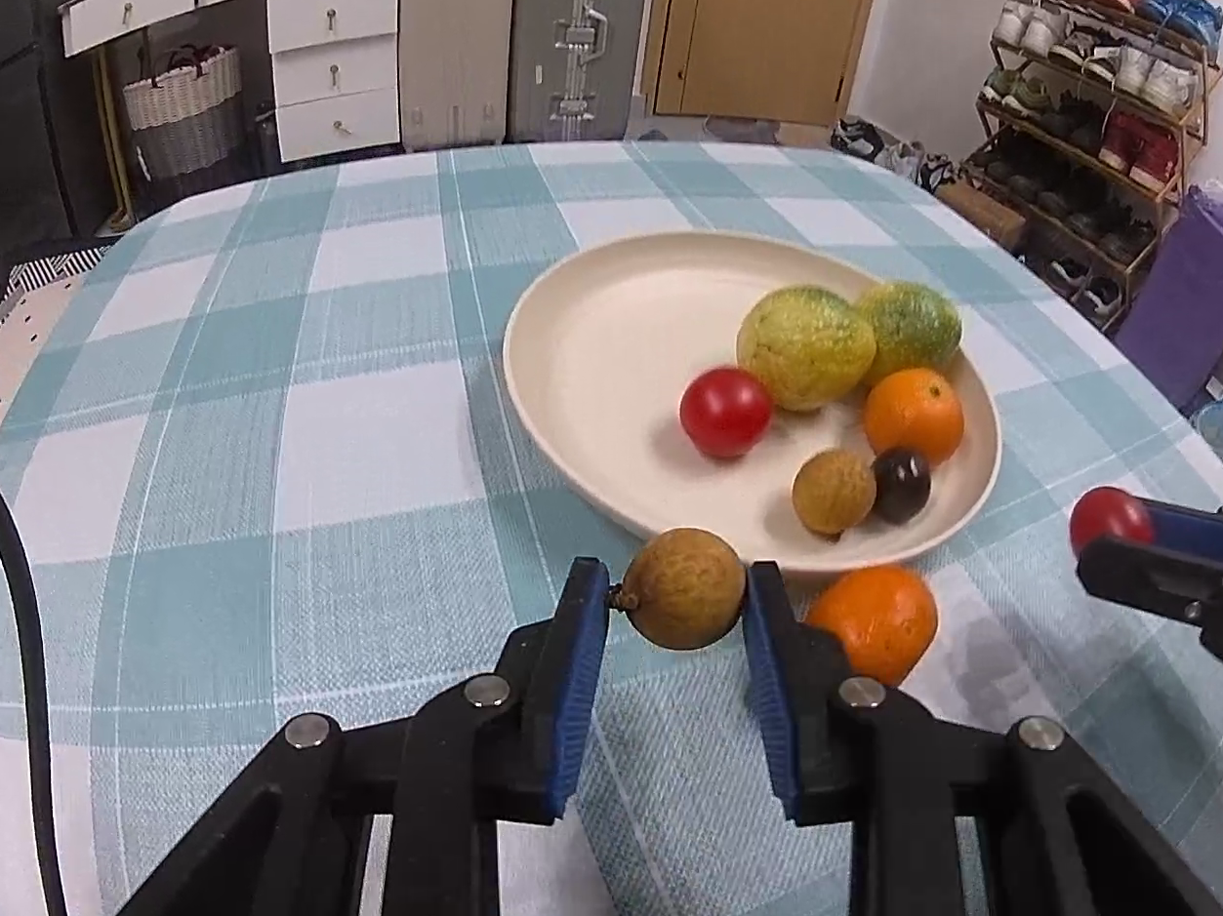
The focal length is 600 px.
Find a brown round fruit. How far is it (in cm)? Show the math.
Pixel: (682, 586)
Endpoints: (656, 644), (713, 535)
Size in the image = sqrt((713 - 656)^2 + (644 - 535)^2) = 123 px
Actual size ≈ 2.7 cm
Depth = focal length * actual size / size in the image = 600 * 2.7 / 123 = 13.2 cm
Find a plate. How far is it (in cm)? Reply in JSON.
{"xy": [606, 339], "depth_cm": 29.4}
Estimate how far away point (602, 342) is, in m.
0.292
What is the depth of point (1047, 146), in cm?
174.7
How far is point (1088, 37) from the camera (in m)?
1.384
